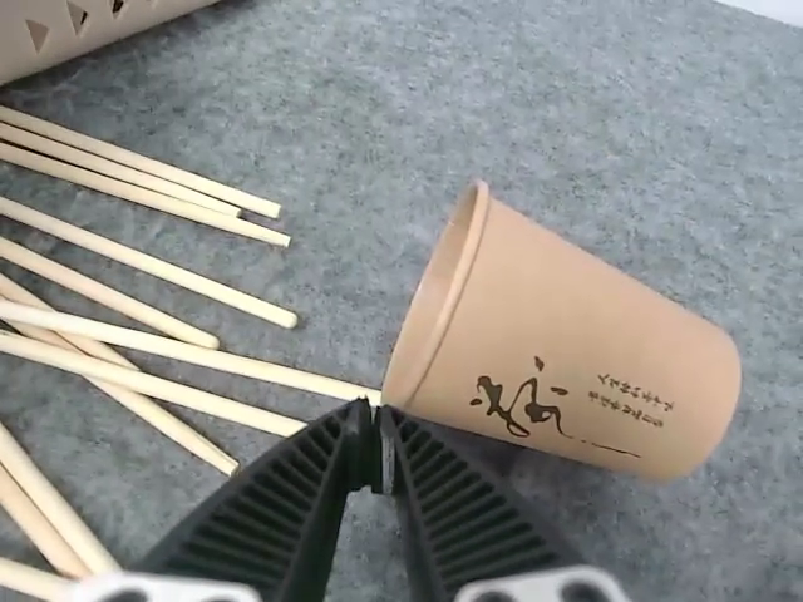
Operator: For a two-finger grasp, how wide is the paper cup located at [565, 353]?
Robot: Approximately 4.8 cm
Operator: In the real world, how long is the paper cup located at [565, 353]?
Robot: Approximately 8.7 cm
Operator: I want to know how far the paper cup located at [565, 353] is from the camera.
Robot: Approximately 12.7 cm
